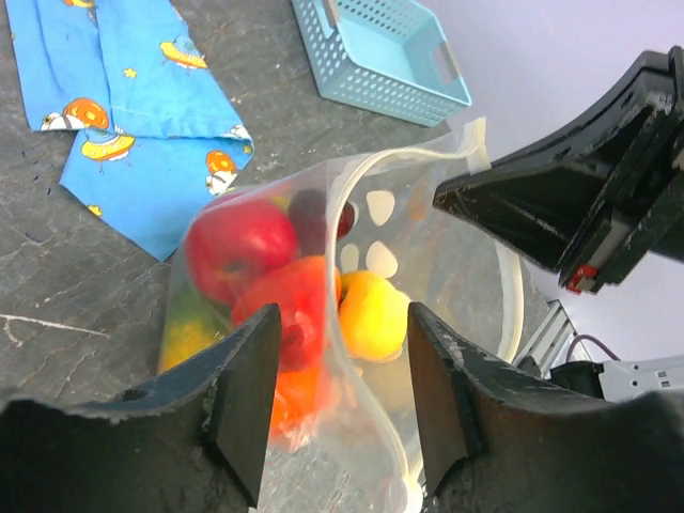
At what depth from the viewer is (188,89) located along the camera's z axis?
17.29 inches

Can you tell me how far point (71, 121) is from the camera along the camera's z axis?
35.2cm

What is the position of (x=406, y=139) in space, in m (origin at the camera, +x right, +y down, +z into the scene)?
(0.098, -0.197, 0.706)

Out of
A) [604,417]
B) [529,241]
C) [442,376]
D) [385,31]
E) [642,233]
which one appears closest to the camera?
[604,417]

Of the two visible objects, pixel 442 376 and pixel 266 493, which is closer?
pixel 442 376

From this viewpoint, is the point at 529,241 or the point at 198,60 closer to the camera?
the point at 529,241

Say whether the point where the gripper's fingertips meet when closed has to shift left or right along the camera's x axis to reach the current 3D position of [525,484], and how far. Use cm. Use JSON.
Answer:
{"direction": "right", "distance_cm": 2.6}

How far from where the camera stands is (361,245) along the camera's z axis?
12.09 inches

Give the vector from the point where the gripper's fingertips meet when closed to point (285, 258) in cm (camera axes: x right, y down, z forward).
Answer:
(-3.6, -1.8, 11.0)

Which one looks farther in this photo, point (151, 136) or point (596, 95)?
point (596, 95)

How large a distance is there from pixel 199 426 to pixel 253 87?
0.521 m

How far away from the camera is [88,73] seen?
379 mm

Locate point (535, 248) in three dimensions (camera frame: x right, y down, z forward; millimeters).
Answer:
(102, -4, 226)

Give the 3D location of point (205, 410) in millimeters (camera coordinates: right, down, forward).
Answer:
(-24, 26, 70)

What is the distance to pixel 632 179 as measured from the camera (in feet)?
0.564

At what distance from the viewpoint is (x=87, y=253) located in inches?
13.05

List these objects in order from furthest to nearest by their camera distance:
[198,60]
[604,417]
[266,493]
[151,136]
[198,60] → [151,136] → [266,493] → [604,417]

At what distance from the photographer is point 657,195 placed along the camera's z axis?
0.545ft

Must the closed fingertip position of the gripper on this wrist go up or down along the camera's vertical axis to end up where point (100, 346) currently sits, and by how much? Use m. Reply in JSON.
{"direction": "down", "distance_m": 0.050}

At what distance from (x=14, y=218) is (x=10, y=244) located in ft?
0.069

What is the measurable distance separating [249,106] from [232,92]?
0.97 inches

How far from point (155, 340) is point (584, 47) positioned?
0.767 m

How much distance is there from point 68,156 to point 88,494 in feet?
1.247

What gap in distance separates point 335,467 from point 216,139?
14.04 inches

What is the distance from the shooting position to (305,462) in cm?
38.3

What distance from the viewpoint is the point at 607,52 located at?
665mm

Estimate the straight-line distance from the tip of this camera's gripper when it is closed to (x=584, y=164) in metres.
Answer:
0.125
